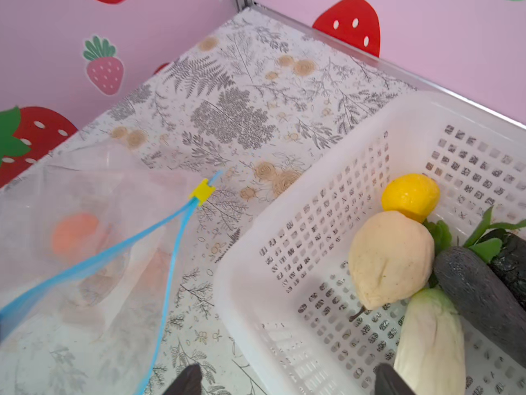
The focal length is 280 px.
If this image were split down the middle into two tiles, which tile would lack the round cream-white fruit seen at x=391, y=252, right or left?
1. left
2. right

1

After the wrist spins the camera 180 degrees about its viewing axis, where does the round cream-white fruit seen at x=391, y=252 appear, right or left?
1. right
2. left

2

